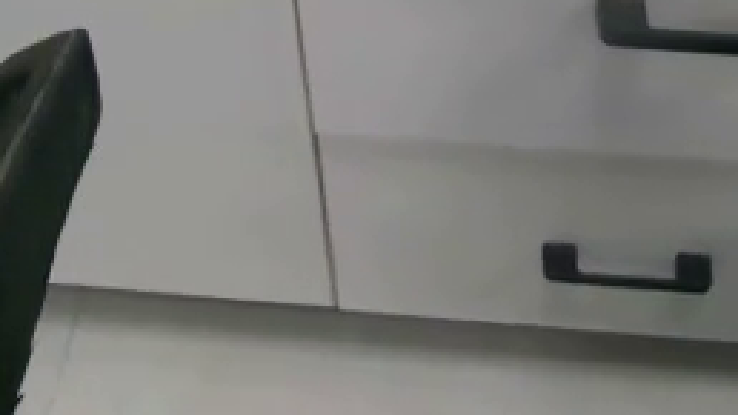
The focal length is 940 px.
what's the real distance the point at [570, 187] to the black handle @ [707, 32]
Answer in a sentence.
Going straight from the point at [570, 187] to the black handle @ [707, 32] covers 0.147 m.
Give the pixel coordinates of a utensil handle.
This image doesn't seem to have a utensil handle in it.
